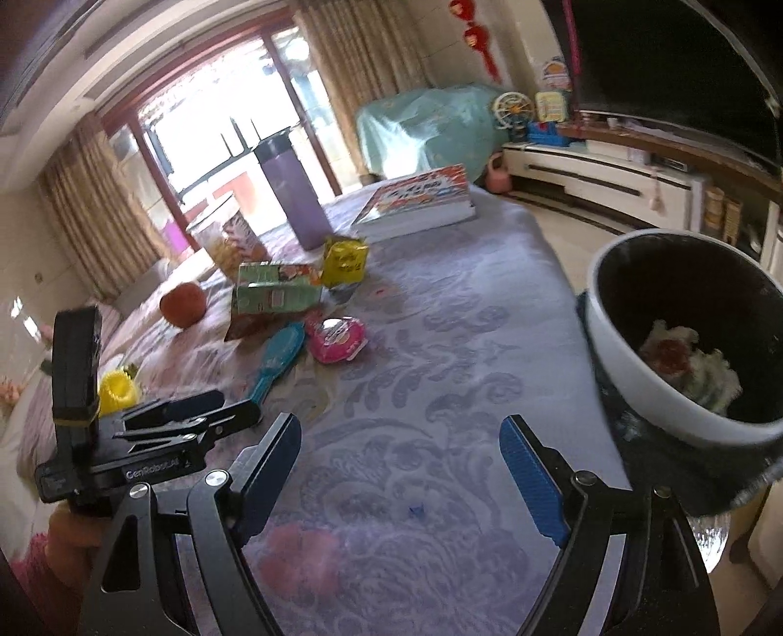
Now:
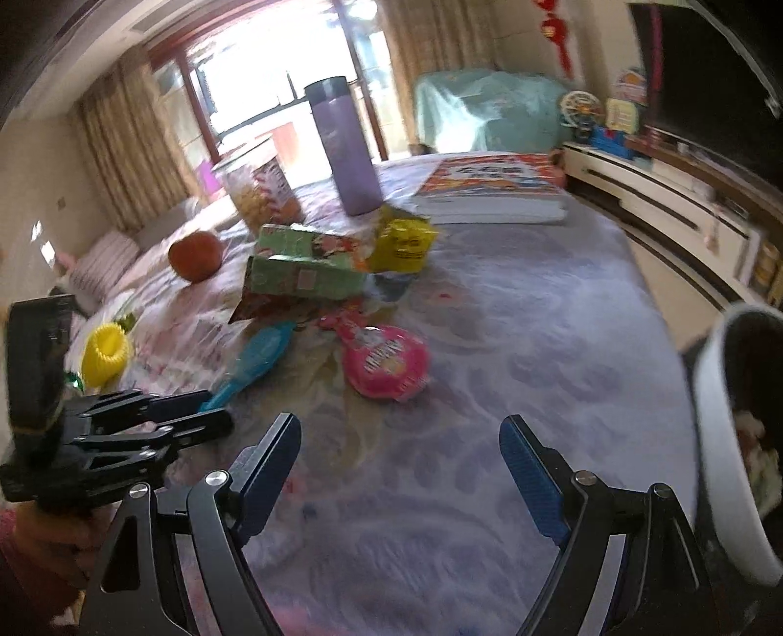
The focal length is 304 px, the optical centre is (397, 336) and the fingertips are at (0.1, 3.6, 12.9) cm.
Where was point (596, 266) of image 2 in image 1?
[497, 243]
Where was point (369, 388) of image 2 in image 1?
[327, 357]
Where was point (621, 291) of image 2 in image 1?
[514, 255]
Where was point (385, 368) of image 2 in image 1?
[337, 340]
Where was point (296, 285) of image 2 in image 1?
[270, 304]
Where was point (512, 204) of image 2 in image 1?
[431, 213]
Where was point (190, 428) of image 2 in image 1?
[221, 418]
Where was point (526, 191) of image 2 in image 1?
[441, 199]
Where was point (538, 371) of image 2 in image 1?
[445, 321]
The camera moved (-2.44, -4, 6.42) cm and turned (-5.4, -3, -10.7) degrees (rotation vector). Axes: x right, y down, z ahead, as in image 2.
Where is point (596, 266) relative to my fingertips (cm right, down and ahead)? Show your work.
In image 1: (497, 243)
Lens distortion: too large to triangulate
Estimated depth ~ 18.9 cm
Right of the camera ~ 15.0 cm
Down from the camera ~ -5.3 cm
Offset = (right, down, depth) - fingertips = (15.0, -5.3, 18.9) - (0.1, 3.6, 12.9) = (14.9, -8.9, 6.0) cm
Between the fingers? no
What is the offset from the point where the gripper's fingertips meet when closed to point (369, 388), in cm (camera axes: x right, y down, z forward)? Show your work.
In image 1: (327, 357)
Lens distortion: small
Without the rotation = (327, 357) rotated by (5.4, 3, 10.7) degrees = (344, 317)
Parallax in y = 317 - 388 = -71 px
Pixels from centre = 317 - 336 = -19 px
Depth = (focal length * move down - pixels from centre * move ahead) / parallax = (304 * (-4) - (-19) * 6.42) / (-71) = (-1216 - (-121.98)) / (-71) = -1094.02 / (-71) = 15.4 cm
Right of the camera = (x - centre x) * depth / focal length = (369 - 397) * 15.4 / 304 = -1.4 cm
Down from the camera = (y - centre y) * depth / focal length = (388 - 336) * 15.4 / 304 = 2.6 cm
Offset = (right, down, depth) - fingertips = (-1.4, 2.6, 15.4) - (0.1, 3.6, 12.9) = (-1.5, -1.0, 2.5) cm
Between the fingers? no
